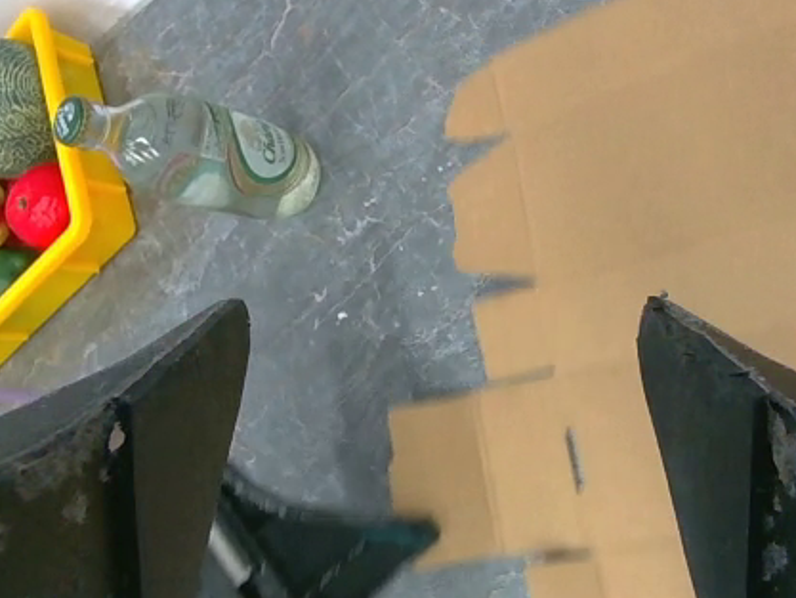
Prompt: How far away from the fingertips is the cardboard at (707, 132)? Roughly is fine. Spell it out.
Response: Twenty-seven centimetres

